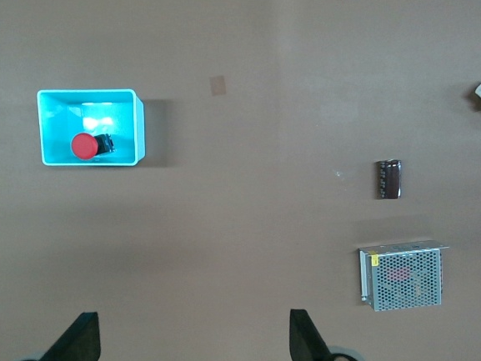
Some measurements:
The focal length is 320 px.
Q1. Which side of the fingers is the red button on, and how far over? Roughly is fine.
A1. Left: 181 mm.

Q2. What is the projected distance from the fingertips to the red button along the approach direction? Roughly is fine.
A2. 307 mm.

